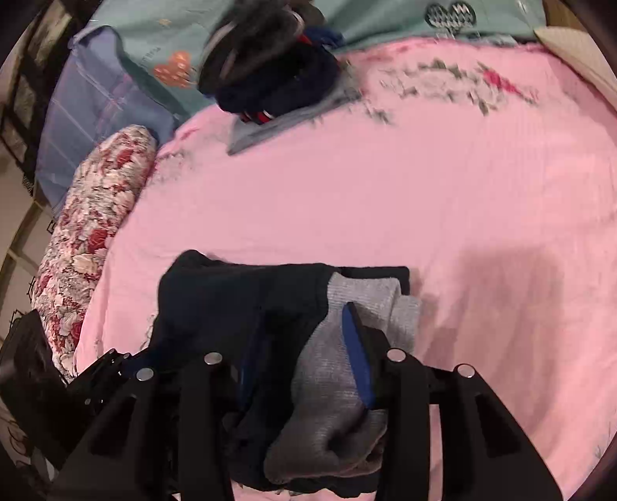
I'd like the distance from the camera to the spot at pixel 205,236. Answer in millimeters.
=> 286 mm
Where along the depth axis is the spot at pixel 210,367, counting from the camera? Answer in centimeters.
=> 6.7 cm
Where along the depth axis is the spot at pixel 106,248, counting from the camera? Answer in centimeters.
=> 47.0 cm
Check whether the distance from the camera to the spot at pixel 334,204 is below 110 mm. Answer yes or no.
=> no
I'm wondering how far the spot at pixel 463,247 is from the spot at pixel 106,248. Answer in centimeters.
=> 72.1 cm
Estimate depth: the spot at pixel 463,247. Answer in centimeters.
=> 14.3 cm
